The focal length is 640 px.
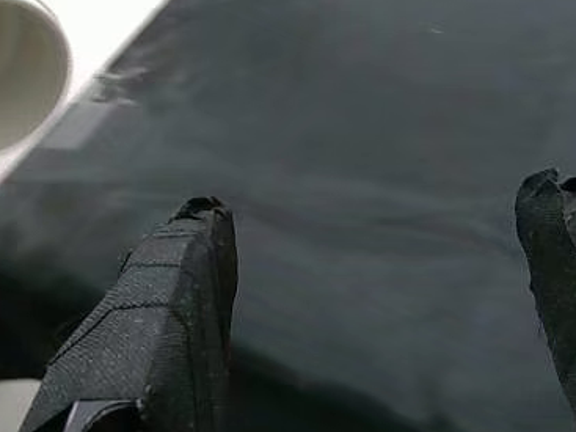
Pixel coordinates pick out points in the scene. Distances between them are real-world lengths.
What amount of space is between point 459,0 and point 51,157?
1.138ft

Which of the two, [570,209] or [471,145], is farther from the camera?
[471,145]

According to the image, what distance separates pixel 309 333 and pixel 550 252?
16.7cm

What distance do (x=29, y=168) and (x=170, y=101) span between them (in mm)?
140

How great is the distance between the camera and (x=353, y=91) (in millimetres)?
363

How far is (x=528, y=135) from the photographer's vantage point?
10.47 inches

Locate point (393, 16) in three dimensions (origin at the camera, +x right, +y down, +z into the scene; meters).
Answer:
(0.069, -0.131, 0.405)

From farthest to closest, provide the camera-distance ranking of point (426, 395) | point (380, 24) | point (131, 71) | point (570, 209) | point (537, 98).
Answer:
point (131, 71) → point (380, 24) → point (537, 98) → point (426, 395) → point (570, 209)

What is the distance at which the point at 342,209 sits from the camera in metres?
0.293

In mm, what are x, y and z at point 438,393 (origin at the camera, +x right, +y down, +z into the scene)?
(48, 57, 204)

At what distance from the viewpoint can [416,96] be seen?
1.078 ft

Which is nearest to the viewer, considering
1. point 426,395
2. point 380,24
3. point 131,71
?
point 426,395

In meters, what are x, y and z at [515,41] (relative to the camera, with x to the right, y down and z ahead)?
(0.119, -0.091, 0.319)

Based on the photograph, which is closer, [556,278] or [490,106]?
[556,278]

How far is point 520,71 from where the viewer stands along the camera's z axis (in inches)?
11.80

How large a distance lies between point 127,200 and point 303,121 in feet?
0.418

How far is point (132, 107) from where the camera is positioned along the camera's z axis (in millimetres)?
517

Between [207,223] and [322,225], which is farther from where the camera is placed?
[322,225]

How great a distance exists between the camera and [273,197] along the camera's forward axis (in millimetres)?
329

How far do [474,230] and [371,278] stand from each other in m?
0.045

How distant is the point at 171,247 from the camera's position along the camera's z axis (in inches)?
3.28

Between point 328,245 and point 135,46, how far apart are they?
0.416m

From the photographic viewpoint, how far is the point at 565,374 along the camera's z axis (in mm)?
86
